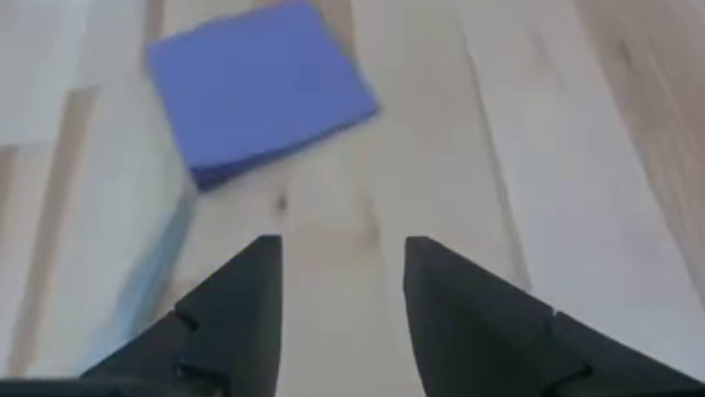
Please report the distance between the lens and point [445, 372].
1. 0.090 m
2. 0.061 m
1
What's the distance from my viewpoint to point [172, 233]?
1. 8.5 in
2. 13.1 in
1
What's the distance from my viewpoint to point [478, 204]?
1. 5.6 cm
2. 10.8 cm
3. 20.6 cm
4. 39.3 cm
3
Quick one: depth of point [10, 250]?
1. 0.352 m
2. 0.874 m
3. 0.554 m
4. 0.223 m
4
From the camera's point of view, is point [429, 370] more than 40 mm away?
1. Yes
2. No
1
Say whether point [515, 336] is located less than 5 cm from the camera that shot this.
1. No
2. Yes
1
